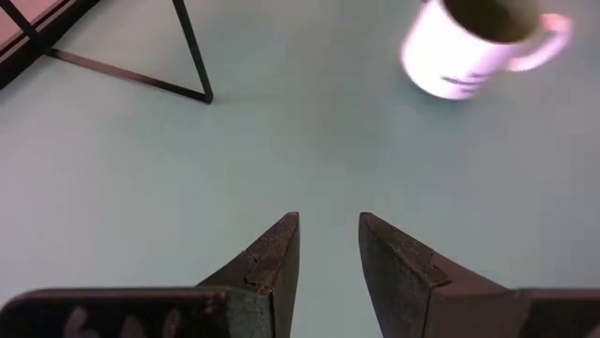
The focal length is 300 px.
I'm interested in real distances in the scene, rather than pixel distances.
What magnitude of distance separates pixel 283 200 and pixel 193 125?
122 millimetres

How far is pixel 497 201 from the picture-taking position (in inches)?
11.21

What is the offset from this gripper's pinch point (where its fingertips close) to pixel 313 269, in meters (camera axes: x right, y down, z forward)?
(-0.001, 0.059, 0.134)

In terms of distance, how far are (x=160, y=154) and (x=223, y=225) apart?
0.096m

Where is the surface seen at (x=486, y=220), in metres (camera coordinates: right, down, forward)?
(0.167, 0.043, 0.274)

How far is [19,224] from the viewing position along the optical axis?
24.7 cm

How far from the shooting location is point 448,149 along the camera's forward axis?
30.9cm

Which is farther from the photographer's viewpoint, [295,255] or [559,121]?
[559,121]

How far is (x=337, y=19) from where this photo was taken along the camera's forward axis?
400 millimetres

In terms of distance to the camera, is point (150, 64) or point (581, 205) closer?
point (581, 205)

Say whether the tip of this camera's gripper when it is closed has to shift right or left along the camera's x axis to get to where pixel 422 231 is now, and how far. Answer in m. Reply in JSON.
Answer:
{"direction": "right", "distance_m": 0.095}

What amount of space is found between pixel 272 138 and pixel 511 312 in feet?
0.899

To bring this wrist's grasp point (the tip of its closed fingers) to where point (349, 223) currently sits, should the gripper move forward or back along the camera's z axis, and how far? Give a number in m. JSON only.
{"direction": "forward", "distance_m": 0.154}

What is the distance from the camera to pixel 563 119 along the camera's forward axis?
1.117 ft

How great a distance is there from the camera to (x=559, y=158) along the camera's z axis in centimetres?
31.4

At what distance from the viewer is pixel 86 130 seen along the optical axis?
11.58 inches

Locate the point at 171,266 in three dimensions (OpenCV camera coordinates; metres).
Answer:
(-0.104, 0.074, 0.238)

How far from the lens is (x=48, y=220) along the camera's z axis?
0.820 ft

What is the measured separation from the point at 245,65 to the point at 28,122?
0.223 meters

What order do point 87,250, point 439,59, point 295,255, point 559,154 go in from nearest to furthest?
point 295,255 < point 87,250 < point 439,59 < point 559,154

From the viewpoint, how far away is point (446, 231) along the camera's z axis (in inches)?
10.48

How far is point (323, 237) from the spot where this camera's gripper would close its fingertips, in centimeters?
15.1

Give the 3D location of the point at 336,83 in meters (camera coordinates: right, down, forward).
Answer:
(0.038, -0.101, 0.344)

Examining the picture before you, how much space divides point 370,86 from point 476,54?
0.112 meters

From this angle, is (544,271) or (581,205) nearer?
(544,271)

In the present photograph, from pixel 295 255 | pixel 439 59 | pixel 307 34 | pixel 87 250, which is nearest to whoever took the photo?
pixel 295 255

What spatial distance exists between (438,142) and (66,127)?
0.373m
